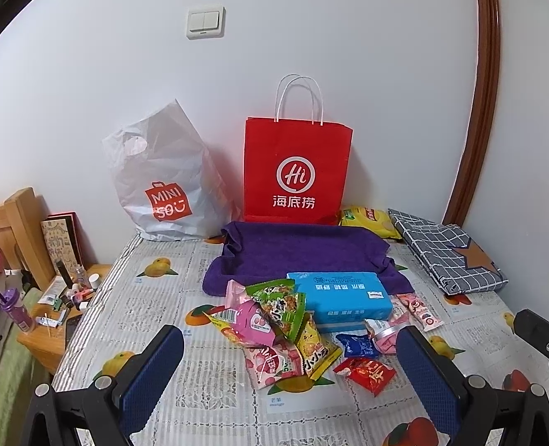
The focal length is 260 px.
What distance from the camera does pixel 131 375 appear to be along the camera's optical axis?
6.4 cm

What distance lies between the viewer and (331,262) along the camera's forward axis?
523 millimetres

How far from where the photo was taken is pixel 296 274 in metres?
0.395

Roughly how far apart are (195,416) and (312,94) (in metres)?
0.668

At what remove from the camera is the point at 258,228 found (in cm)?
59.8

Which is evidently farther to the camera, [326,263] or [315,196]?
[315,196]

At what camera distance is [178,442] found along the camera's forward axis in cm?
18.9

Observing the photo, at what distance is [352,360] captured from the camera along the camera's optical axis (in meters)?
0.290

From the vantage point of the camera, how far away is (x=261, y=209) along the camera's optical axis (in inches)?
23.46

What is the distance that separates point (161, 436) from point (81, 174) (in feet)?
2.415

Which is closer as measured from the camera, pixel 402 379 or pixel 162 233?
pixel 402 379

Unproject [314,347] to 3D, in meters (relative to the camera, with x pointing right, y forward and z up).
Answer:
(0.050, 0.293, -0.157)

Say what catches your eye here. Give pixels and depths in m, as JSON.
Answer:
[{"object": "green bag", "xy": [280, 305], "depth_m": 0.295}, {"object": "blue tissue box", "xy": [338, 301], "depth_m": 0.343}, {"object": "folded checked cloth", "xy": [448, 253], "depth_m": 0.560}, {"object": "yellow chip bag", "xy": [368, 220], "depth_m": 0.646}, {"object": "red packet", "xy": [365, 375], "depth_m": 0.261}, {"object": "white plastic bag", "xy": [162, 183], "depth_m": 0.490}]

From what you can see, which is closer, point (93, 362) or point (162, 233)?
point (93, 362)

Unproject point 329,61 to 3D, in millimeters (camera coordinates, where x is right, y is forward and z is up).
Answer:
(125, 529, 403)

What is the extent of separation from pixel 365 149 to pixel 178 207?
495 millimetres

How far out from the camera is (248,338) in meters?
0.284

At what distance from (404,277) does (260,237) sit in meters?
0.332
